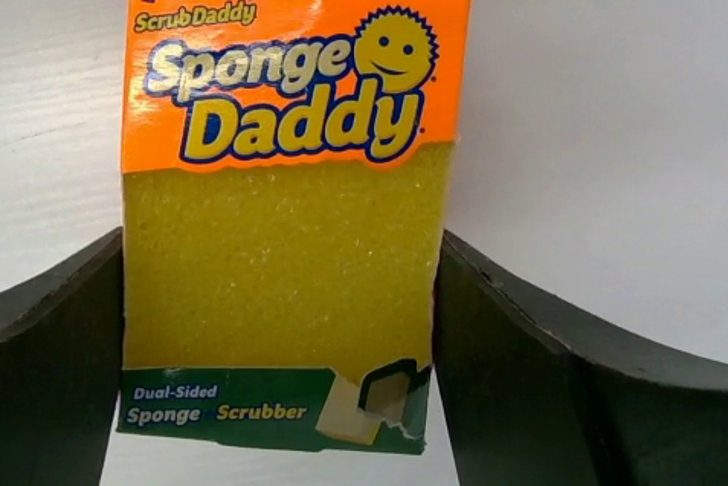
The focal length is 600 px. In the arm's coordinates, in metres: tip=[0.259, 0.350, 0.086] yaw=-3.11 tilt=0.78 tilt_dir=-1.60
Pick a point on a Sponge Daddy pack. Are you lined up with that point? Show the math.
Sponge Daddy pack: pixel (298, 17)
Going straight down, the gripper lands at: (278, 242)
Offset right in the picture ≈ 0.003 m
Offset up in the picture ≈ 0.051 m
Picture right, in the arm's axes = (cos(yaw), sin(yaw)) = (cos(-3.11), sin(-3.11)) = (-1.000, -0.032)
Picture up, in the arm's axes = (-sin(yaw), cos(yaw)) = (0.032, -1.000)
Move = offset right · picture right + offset up · picture up = 0.003 · (-1.000, -0.032) + 0.051 · (0.032, -1.000) = (-0.001, -0.051) m
Goal = tip + move = (0.259, 0.350) + (-0.001, -0.051) = (0.258, 0.299) m
Distance to move = √((-0.001)² + (-0.051)²) = 0.051 m
Lined up (within 0.02 m)? 0.051 ≥ 0.02, so no
